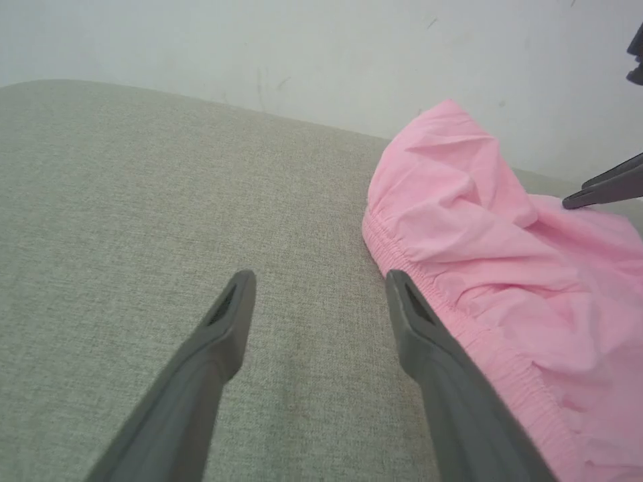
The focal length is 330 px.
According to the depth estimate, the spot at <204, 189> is 9.6 in from the camera.
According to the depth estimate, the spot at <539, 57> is 18.8 in from the camera.
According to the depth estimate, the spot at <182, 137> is 12.0 in from the camera.
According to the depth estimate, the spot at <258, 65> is 20.7 in from the camera.
